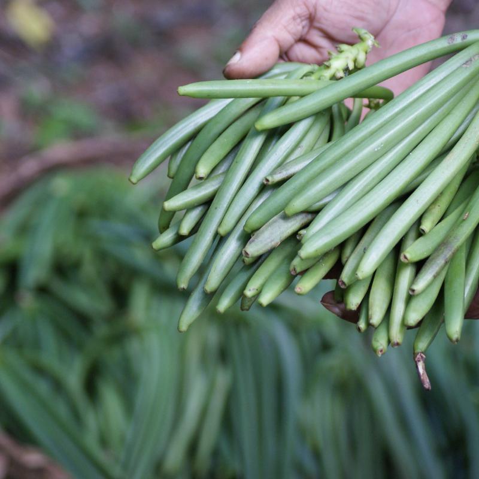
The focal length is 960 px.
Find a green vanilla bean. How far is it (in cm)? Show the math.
Position in the image: (227, 196)
Endpoints: (178, 287), (304, 66)
Span in the image = √((304 − 178)² + (287 − 66)²) = 254 px
Physical span ≈ 14.0 cm
Depth = focal length × physical span / span in the image = 960 × 14.0 / 254 = 52.9 cm
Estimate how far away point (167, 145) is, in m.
0.554
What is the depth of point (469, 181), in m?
0.529
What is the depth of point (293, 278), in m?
0.510
